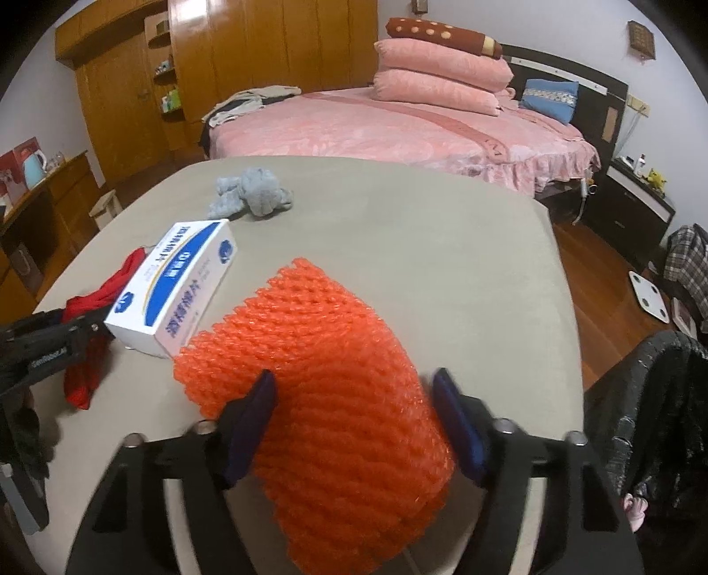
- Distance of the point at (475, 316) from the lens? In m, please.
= 0.150
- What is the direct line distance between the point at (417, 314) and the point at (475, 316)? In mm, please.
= 36
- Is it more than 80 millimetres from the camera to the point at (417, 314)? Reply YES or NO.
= YES
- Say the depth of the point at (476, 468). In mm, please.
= 63
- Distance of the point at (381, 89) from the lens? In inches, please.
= 37.9
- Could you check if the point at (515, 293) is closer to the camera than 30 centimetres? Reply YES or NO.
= YES
